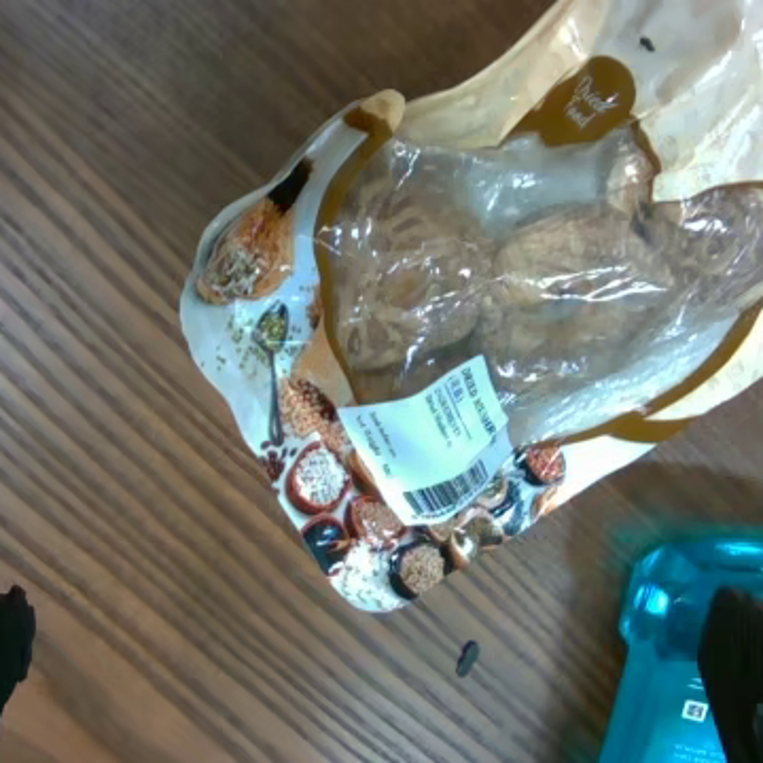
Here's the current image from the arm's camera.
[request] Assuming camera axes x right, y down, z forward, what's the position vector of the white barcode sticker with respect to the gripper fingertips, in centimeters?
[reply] (1.8, -2.0, 7.5)
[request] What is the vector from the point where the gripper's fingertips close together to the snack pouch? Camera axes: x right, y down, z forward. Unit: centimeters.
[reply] (4.4, -6.5, 5.9)
